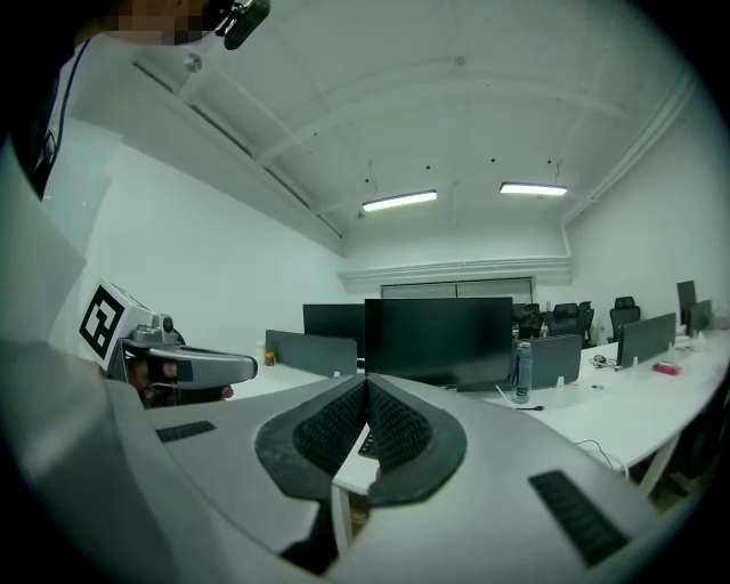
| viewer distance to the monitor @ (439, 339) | 2.0 ft |
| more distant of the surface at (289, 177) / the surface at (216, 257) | the surface at (289, 177) |
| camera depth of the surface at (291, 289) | 8.7 ft |
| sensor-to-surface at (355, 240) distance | 14.2 ft |
